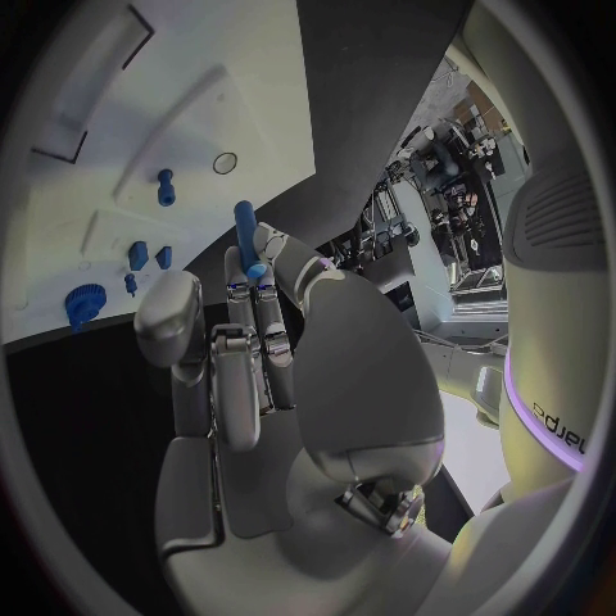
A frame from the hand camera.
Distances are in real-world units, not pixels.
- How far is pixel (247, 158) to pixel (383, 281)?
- 153.0 centimeters
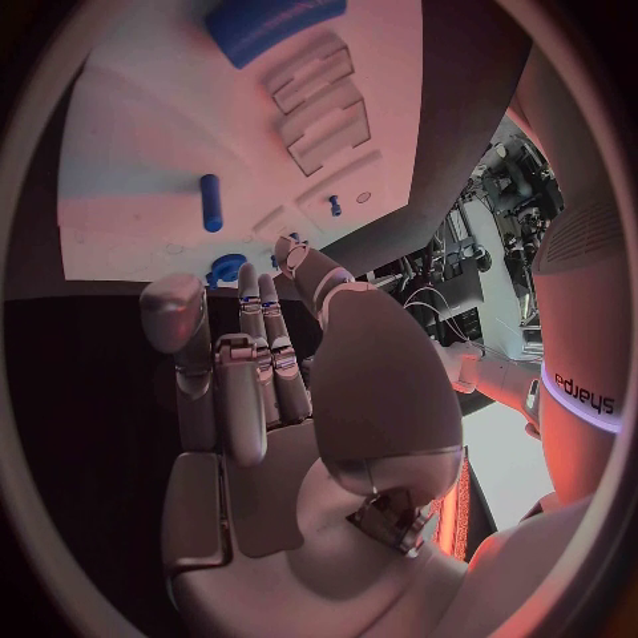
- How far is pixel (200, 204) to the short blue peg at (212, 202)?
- 5.0 centimeters
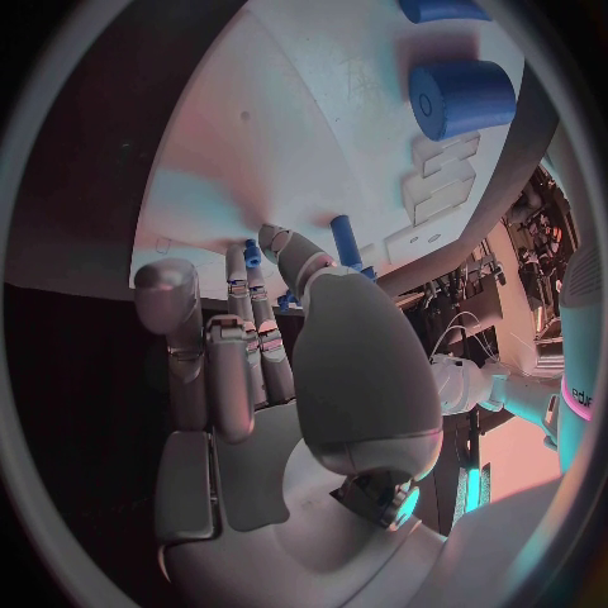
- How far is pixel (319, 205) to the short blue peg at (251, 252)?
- 6.3 centimeters
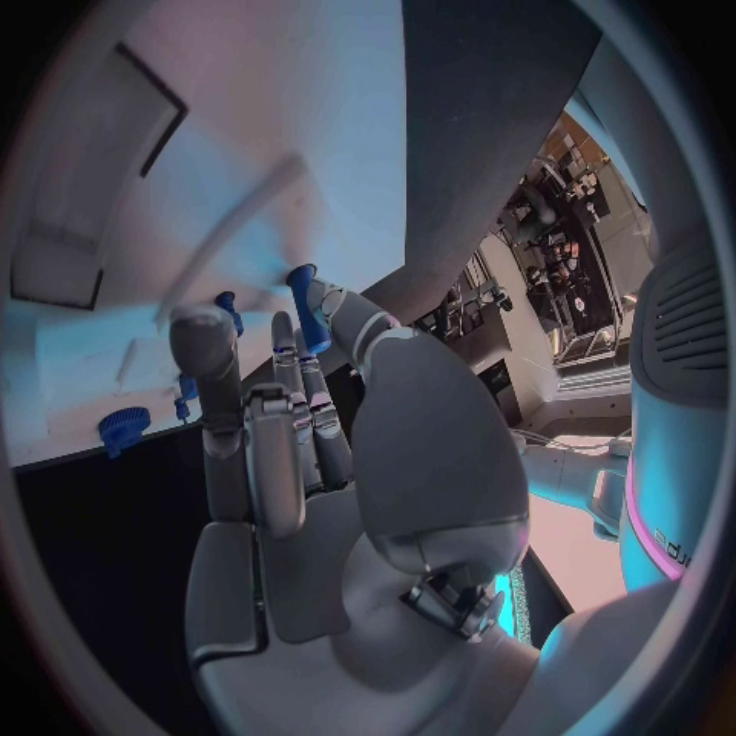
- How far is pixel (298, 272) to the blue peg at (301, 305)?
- 1.9 centimeters
